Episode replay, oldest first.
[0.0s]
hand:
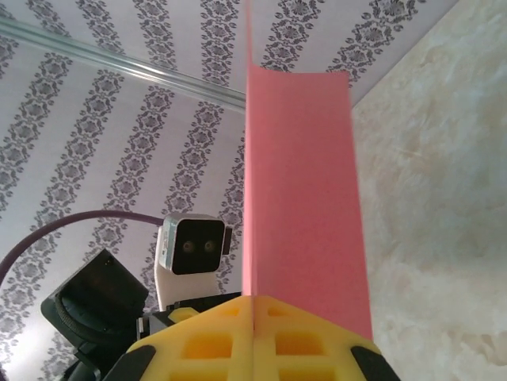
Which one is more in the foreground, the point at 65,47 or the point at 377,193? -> the point at 377,193
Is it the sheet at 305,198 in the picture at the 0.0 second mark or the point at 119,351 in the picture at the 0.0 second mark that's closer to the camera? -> the sheet at 305,198 in the picture at the 0.0 second mark
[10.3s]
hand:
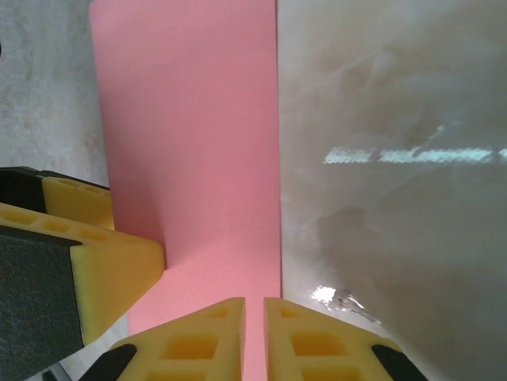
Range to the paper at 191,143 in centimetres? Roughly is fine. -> 13 cm
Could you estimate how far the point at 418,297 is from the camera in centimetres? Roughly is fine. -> 8 cm
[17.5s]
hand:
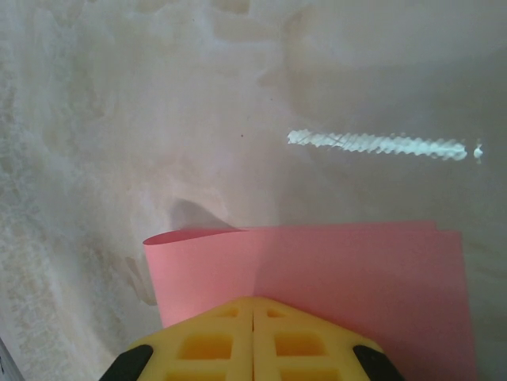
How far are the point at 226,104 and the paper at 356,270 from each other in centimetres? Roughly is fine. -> 6 cm
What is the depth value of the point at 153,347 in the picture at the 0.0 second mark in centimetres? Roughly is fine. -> 6 cm
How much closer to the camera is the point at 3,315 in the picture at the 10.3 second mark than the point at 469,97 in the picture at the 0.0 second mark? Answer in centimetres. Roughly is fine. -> 26 cm
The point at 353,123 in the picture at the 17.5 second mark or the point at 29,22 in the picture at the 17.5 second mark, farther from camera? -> the point at 29,22 in the picture at the 17.5 second mark
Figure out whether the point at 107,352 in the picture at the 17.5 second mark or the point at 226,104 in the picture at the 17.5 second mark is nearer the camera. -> the point at 226,104 in the picture at the 17.5 second mark
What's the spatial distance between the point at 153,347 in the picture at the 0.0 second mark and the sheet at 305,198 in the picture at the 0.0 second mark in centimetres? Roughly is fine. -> 10 cm
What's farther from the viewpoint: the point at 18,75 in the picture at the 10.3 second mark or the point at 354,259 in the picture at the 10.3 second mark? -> the point at 18,75 in the picture at the 10.3 second mark
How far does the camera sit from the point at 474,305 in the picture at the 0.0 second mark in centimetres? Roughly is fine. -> 27 cm
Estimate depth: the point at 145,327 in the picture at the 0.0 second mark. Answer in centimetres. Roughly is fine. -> 24 cm
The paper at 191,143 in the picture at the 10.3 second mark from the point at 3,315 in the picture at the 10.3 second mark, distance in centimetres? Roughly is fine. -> 8 cm
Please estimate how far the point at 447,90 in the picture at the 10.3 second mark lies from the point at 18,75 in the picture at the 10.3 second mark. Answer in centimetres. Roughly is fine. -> 40 cm
